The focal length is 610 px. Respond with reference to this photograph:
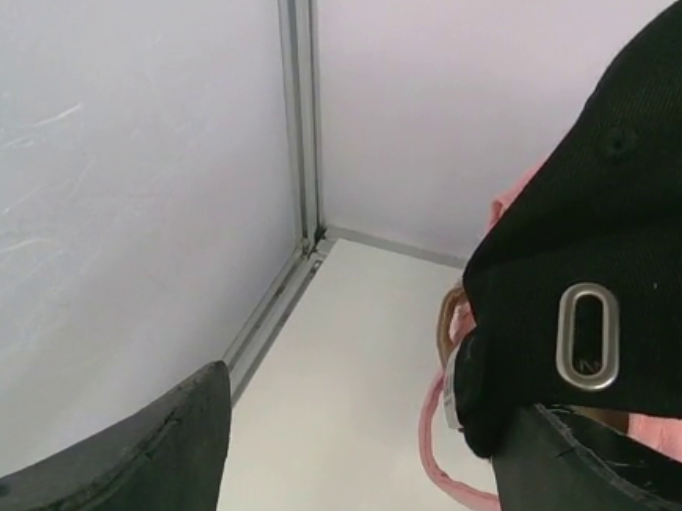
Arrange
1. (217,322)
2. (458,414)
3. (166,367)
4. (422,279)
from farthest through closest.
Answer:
(422,279), (217,322), (166,367), (458,414)

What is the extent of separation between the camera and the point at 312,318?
734 mm

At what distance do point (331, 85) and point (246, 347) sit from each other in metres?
0.326

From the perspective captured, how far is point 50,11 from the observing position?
1.304ft

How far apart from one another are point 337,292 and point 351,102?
230 mm

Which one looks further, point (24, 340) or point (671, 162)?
point (24, 340)

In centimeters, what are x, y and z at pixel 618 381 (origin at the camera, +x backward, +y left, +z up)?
(-10.5, -5.0, -2.2)

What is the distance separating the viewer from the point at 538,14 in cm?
59.4

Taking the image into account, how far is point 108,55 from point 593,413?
437 millimetres

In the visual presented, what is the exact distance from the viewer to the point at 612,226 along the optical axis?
113mm

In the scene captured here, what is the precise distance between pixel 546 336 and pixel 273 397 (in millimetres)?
560

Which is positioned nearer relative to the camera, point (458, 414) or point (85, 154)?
point (458, 414)

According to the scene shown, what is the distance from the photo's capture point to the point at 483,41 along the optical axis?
631mm

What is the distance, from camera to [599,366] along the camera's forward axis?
0.107 meters

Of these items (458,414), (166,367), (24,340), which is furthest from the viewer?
(166,367)

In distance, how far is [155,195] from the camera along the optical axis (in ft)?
1.780

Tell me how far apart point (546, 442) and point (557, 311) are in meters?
0.028

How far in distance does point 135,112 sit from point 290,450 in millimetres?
341

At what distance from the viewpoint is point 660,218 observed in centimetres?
10.8

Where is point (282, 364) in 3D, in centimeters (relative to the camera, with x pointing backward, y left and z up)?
(-68.1, 6.5, -12.3)

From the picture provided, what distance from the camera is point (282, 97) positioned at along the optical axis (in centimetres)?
72.5

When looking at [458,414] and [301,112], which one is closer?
[458,414]

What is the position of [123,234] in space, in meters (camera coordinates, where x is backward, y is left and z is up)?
(-0.510, 0.179, 0.017)
